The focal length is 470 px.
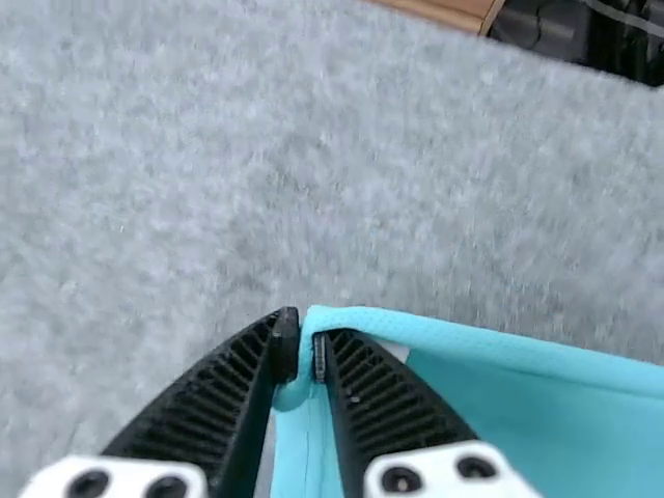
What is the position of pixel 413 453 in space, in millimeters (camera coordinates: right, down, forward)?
(15, 34, 76)

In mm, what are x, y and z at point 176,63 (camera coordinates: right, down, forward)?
(-69, -88, 230)

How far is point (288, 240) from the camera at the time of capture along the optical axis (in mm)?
205

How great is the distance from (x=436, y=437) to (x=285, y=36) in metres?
0.210

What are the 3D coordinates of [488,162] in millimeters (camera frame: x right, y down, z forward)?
(79, -39, 221)

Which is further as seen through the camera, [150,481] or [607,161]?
[607,161]

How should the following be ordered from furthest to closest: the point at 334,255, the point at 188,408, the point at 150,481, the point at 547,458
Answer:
the point at 334,255 > the point at 547,458 > the point at 188,408 > the point at 150,481

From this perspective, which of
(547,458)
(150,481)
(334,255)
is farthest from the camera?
(334,255)

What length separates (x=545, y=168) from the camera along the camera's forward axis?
22.2 cm

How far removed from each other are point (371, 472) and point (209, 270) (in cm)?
14.0

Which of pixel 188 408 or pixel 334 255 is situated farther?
pixel 334 255

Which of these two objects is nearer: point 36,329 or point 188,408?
point 188,408

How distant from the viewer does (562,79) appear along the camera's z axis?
9.34 inches

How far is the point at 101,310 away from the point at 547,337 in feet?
0.604

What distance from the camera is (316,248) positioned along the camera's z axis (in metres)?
0.205

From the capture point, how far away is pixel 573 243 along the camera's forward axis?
21.1 centimetres

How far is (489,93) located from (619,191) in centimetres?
7.6

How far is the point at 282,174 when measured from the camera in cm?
21.4

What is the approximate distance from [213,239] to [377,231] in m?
0.072

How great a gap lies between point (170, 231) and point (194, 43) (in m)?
0.099

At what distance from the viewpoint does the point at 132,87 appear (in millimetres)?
225

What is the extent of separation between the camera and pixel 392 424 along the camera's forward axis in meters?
0.087

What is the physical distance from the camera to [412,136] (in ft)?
0.733
